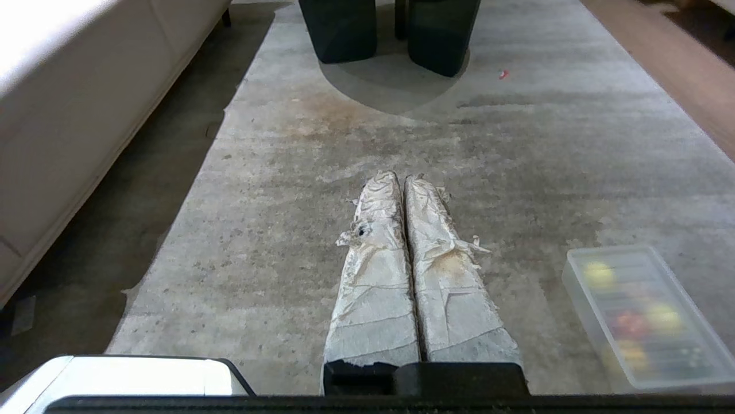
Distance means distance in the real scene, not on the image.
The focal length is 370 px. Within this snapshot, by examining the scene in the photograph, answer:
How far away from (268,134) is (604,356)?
104.5 centimetres

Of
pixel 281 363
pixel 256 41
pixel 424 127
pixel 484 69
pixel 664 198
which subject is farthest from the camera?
pixel 256 41

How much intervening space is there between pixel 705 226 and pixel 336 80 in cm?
117.7

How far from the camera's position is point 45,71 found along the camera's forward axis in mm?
715

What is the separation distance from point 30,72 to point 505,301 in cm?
102.6

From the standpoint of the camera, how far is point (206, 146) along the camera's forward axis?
116.2 centimetres

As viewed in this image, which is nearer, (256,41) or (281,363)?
(281,363)

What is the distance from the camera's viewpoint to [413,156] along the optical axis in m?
1.081

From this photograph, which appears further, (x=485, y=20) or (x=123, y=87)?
(x=485, y=20)

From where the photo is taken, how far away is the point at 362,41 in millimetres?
1411

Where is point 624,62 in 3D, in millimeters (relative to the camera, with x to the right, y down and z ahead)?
(970, -553, 1385)

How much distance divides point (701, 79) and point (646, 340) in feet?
3.807

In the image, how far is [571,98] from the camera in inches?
48.64

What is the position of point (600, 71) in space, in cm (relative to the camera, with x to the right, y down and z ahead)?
(85.3, -50.3, 134.7)

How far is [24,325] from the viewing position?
78.0cm

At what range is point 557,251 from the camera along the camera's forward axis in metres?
0.839

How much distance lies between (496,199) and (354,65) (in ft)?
2.733

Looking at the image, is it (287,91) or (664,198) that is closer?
(664,198)

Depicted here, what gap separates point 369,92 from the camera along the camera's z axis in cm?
131.7

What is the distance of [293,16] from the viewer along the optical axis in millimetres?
1811

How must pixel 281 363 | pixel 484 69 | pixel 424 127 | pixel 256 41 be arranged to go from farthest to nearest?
pixel 256 41 > pixel 484 69 > pixel 424 127 > pixel 281 363

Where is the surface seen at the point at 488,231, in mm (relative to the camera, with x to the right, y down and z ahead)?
(288, 56, 886)

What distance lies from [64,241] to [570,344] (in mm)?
1190
